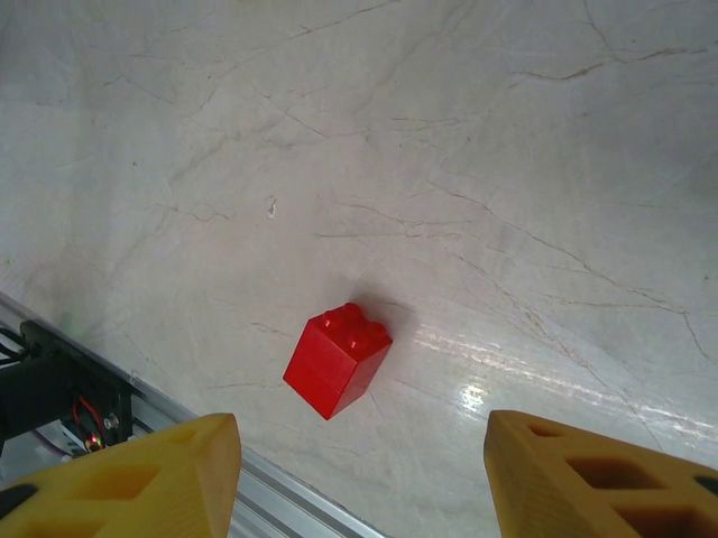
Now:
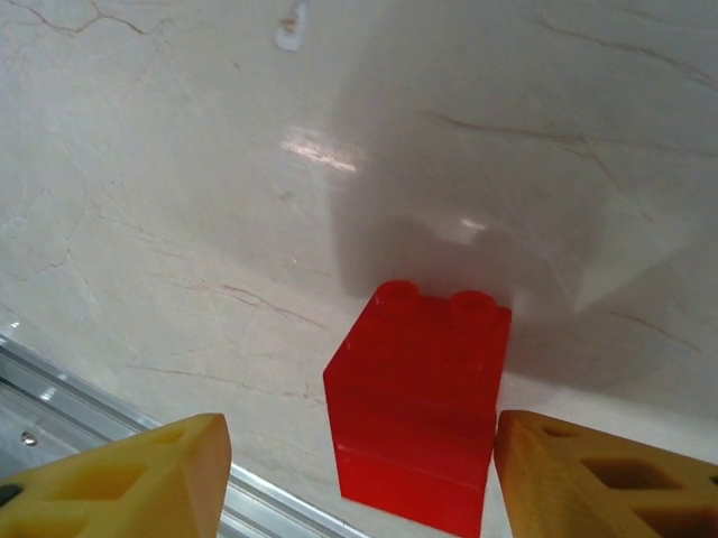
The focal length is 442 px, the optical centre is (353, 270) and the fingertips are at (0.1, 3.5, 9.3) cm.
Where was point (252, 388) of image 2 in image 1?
[265, 386]
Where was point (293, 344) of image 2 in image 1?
[280, 350]
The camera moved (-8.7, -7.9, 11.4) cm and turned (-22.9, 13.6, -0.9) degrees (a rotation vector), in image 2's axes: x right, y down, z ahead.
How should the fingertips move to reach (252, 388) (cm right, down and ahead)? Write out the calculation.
In image 1: (265, 386)
Lens distortion: small
Corrected for the turn = (265, 386) rotated by (22.9, -13.6, 0.9) degrees = (150, 205)
Shift in y = 205 − 388 = -183 px
Pixels from centre = 205 − 270 = -65 px
Depth = (focal length × move down − pixels from centre × move ahead) ÷ shift = (442 × (-7.9) − (-65) × 11.4) ÷ (-183) = (-3491.8 − (-741)) ÷ (-183) = -2750.8 ÷ (-183) = 15.0 cm
Right of the camera = (x − centre x) × depth ÷ focal length = (252 − 353) × 15.0 ÷ 442 = -3.4 cm
Down from the camera = (y − centre y) × depth ÷ focal length = (388 − 270) × 15.0 ÷ 442 = 4.0 cm
Offset = (right, down, depth) − fingertips = (-3.4, 4.0, 15.0) − (0.1, 3.5, 9.3) = (-3.5, 0.5, 5.7) cm
Between the fingers? no
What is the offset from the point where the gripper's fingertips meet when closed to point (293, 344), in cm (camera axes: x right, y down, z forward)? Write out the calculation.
In image 1: (280, 350)
Lens distortion: small
Corrected for the turn = (280, 350) rotated by (22.9, -13.6, 0.9) degrees = (163, 167)
Shift in y = 167 − 344 = -177 px
Pixels from centre = 167 − 270 = -103 px
Depth = (focal length × move down − pixels from centre × move ahead) ÷ shift = (442 × (-7.9) − (-103) × 11.4) ÷ (-177) = (-3491.8 − (-1174.2)) ÷ (-177) = -2317.6 ÷ (-177) = 13.1 cm
Right of the camera = (x − centre x) × depth ÷ focal length = (293 − 353) × 13.1 ÷ 442 = -1.8 cm
Down from the camera = (y − centre y) × depth ÷ focal length = (344 − 270) × 13.1 ÷ 442 = 2.2 cm
Offset = (right, down, depth) − fingertips = (-1.8, 2.2, 13.1) − (0.1, 3.5, 9.3) = (-1.9, -1.3, 3.8) cm
Between the fingers? no
